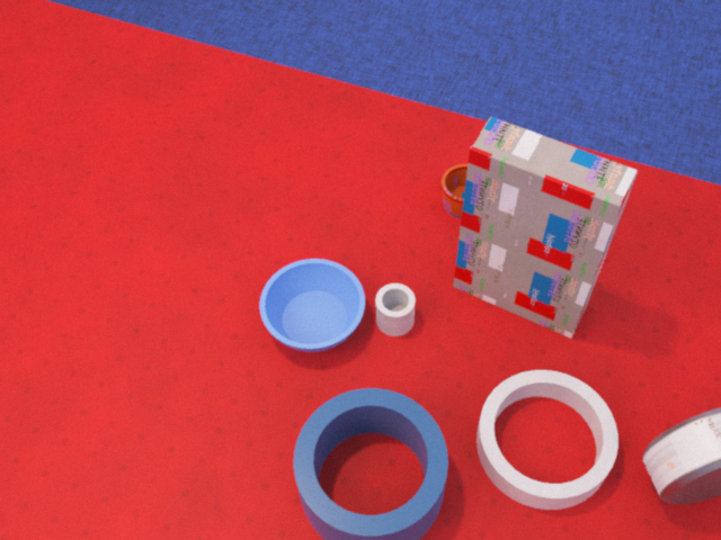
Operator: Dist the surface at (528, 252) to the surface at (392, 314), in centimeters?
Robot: 11.3
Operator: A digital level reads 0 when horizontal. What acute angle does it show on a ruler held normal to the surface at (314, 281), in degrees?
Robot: 28
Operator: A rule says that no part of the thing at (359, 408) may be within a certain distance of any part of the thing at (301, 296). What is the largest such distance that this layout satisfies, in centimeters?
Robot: 5.0
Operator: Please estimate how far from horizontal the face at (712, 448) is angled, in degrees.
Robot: 23
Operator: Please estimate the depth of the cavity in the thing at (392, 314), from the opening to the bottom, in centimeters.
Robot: 2.3
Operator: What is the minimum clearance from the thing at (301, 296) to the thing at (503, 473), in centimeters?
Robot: 11.1
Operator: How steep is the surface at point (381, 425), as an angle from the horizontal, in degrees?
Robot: 90
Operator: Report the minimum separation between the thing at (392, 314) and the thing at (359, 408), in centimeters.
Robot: 6.9
